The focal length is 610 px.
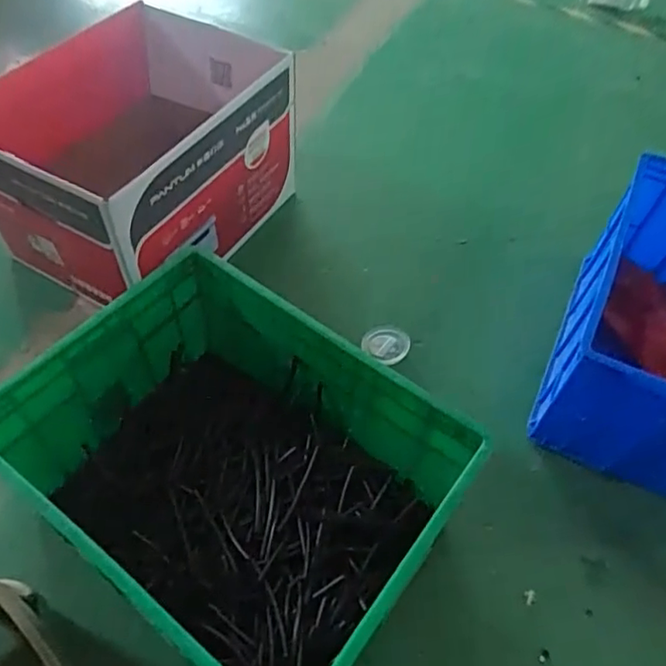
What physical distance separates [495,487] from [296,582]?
0.382 metres

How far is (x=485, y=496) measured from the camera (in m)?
1.004

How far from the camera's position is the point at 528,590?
913mm

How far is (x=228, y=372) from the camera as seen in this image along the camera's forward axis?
1.017 meters

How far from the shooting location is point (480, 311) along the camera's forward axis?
1.296 meters

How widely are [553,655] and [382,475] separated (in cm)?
34.2

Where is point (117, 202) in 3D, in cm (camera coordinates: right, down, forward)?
(-31.4, -19.0, 88.3)

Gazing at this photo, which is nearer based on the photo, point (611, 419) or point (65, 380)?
point (65, 380)

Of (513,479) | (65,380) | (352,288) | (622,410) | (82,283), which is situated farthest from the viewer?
(352,288)

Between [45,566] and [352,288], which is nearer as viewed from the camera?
[45,566]

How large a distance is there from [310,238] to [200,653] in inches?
34.11

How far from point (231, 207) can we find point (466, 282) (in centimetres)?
51.9

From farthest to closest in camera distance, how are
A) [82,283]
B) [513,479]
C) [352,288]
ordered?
1. [352,288]
2. [82,283]
3. [513,479]

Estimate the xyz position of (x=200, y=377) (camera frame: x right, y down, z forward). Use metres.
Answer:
(-0.221, 0.075, 1.017)

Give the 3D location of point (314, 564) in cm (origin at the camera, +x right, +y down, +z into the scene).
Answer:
(-2.6, 32.0, 83.8)

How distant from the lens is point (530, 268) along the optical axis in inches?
50.32

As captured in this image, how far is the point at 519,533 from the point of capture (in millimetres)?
968

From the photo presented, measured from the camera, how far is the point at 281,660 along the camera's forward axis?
0.764 m

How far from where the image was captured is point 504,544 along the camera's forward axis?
960 mm

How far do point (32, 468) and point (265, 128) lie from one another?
2.261 ft

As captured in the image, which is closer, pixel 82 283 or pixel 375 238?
pixel 82 283

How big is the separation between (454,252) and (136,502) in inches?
32.15

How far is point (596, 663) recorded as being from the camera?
2.761 ft
